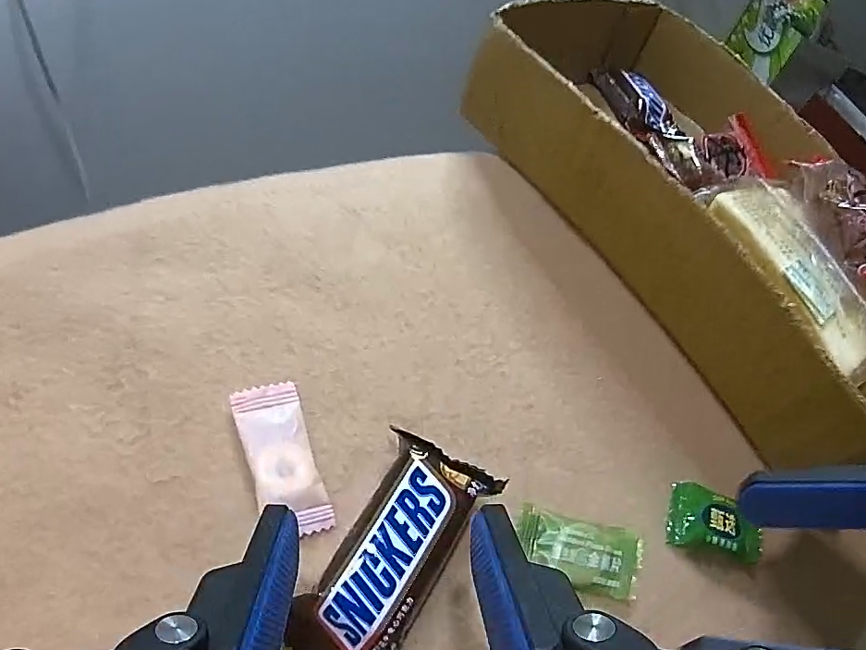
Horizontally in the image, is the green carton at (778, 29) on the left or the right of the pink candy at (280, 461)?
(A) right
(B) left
A
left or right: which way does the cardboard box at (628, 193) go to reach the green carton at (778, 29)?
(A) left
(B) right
B
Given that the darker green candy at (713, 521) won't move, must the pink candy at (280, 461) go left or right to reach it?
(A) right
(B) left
A
